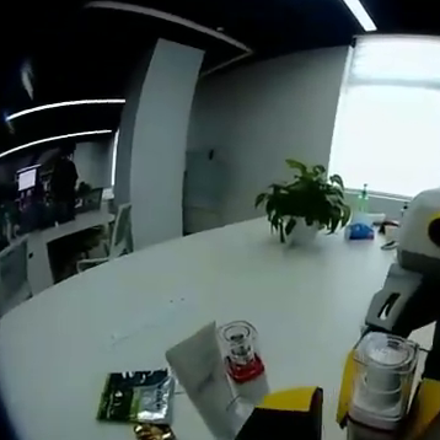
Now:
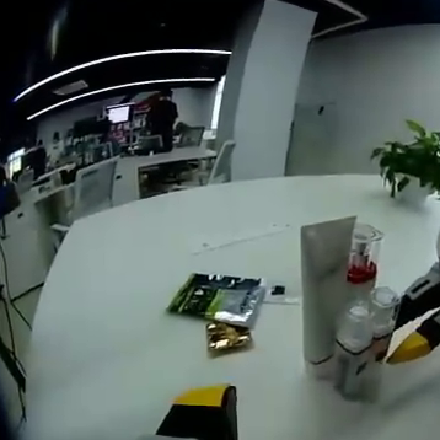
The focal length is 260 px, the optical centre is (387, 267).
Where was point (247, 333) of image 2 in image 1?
[169, 430]
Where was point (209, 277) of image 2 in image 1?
[123, 375]
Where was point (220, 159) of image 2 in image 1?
[118, 225]
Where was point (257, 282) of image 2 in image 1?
[165, 372]
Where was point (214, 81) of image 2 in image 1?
[111, 133]
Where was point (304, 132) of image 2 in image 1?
[197, 179]
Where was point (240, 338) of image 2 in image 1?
[164, 436]
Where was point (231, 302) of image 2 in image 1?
[148, 400]
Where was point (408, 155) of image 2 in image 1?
[292, 195]
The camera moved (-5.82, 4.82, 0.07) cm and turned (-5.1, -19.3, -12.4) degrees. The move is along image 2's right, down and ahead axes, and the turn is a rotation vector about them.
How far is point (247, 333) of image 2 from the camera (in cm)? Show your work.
In image 1: (169, 430)
Lens distortion: too large to triangulate
Estimated depth ≈ 30.7 cm
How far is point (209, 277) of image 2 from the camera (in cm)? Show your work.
In image 1: (123, 375)
Lens distortion: too large to triangulate
Estimated depth ≈ 38.5 cm
